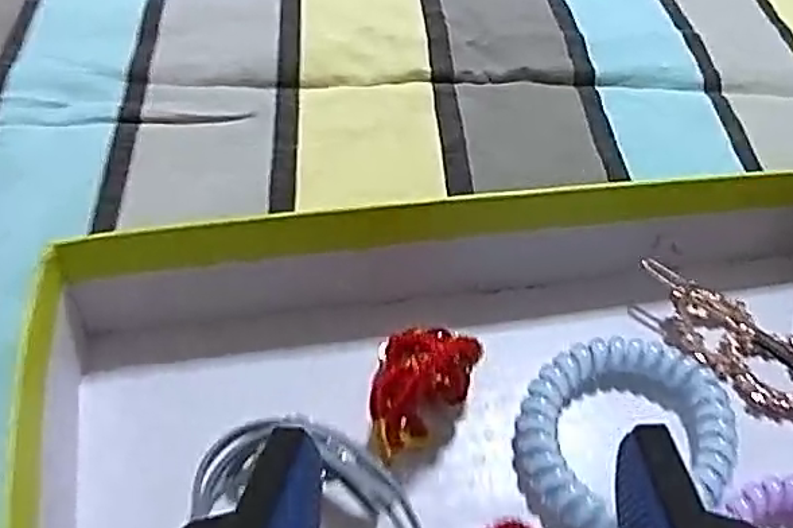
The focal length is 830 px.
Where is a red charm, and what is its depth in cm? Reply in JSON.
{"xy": [427, 368], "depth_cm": 17.5}
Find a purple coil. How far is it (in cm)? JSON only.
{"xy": [786, 501], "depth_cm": 17.8}
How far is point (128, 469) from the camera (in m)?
0.17
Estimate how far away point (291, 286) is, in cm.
19.7
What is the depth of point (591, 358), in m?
0.20
